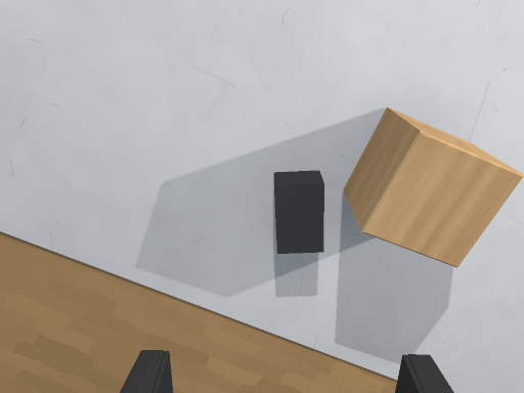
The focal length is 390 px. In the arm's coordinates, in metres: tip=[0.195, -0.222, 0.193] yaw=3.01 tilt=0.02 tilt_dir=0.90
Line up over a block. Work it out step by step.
Block: pixel (299, 211)
Where the gripper would land: (278, 225)
Error right in the picture ≈ 0.012 m
Error up in the picture ≈ 0.011 m
Picture right, in the arm's axes = (cos(yaw), sin(yaw)) = (cos(3.01), sin(3.01)) = (-0.991, 0.131)
Picture up, in the arm's axes = (-sin(yaw), cos(yaw)) = (-0.131, -0.991)
Move = error right × picture right + error up × picture up = 0.012 × (-0.991, 0.131) + 0.011 × (-0.131, -0.991) = (-0.013, -0.009) m
New position = tip + move = (0.195, -0.222) + (-0.013, -0.009) = (0.182, -0.231) m
Distance to move = √((-0.013)² + (-0.009)²) = 0.016 m
Lined up to begin with (within 0.02 m)? 0.016 < 0.02, so yes
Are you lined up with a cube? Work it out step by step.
Cube: pixel (427, 188)
Where the gripper would land: (278, 225)
Error right in the picture ≈ 0.072 m
Error up in the picture ≈ 0.042 m
Picture right, in the arm's axes = (cos(yaw), sin(yaw)) = (cos(3.01), sin(3.01)) = (-0.991, 0.131)
Picture up, in the arm's axes = (-sin(yaw), cos(yaw)) = (-0.131, -0.991)
Move = error right × picture right + error up × picture up = 0.072 × (-0.991, 0.131) + 0.042 × (-0.131, -0.991) = (-0.077, -0.032) m
New position = tip + move = (0.195, -0.222) + (-0.077, -0.032) = (0.118, -0.254) m
Distance to move = √((-0.077)² + (-0.032)²) = 0.083 m
Lined up (within 0.02 m)? 0.083 ≥ 0.02, so no
